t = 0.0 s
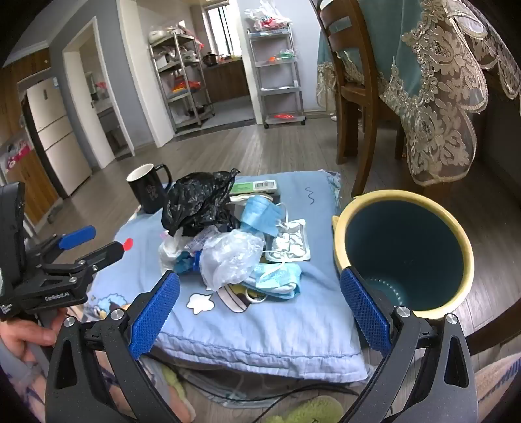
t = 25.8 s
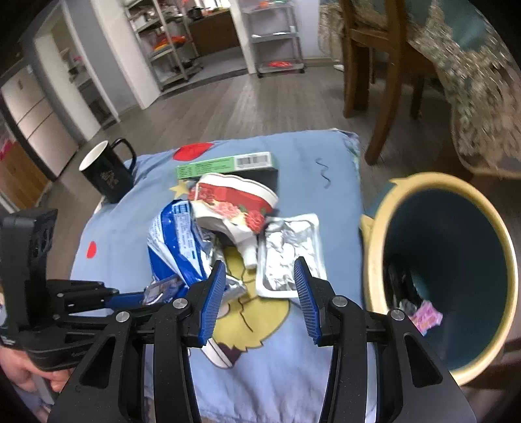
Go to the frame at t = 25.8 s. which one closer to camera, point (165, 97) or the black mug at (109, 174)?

That would be the black mug at (109, 174).

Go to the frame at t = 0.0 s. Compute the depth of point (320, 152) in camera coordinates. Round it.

That's 1.08m.

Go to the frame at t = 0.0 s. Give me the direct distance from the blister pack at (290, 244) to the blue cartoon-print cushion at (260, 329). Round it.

About 0.14m.

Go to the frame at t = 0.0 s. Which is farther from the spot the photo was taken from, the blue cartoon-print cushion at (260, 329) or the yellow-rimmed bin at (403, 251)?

The farther one is the yellow-rimmed bin.

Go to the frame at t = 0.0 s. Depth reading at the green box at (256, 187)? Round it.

Somewhere near 0.38m.

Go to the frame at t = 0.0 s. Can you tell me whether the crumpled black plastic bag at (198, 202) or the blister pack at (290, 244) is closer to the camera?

the crumpled black plastic bag

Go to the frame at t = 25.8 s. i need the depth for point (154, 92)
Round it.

1.66m from the camera.

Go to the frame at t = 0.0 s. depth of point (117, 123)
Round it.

About 2.36m.

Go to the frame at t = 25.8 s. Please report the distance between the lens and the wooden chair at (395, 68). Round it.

About 0.29m from the camera.

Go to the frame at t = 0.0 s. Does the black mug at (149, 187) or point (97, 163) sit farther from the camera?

Point (97, 163) is further away.

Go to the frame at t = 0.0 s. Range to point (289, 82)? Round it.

Estimated at 1.39m.

